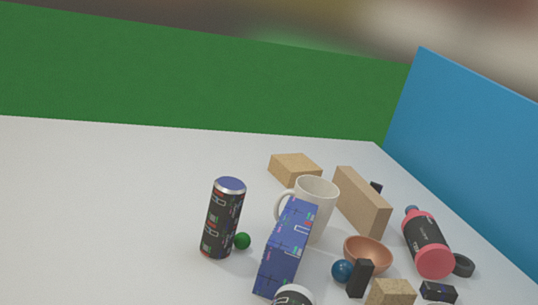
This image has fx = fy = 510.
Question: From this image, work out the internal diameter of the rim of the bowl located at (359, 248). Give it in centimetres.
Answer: ~8.3 centimeters

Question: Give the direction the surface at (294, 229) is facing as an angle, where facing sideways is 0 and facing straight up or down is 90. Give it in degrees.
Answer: ~90 degrees

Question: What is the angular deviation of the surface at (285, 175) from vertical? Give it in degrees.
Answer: ~0 degrees

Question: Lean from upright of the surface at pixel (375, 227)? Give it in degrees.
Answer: ~0 degrees

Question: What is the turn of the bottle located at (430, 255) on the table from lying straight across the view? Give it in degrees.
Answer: ~89 degrees

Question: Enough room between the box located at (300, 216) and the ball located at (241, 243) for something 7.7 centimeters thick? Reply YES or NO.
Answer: NO

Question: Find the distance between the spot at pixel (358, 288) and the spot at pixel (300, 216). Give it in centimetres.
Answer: ~14.8 centimeters

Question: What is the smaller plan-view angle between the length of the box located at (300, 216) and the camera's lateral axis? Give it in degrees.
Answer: ~75 degrees

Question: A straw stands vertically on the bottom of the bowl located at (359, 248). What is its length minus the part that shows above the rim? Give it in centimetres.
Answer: ~3.4 centimeters

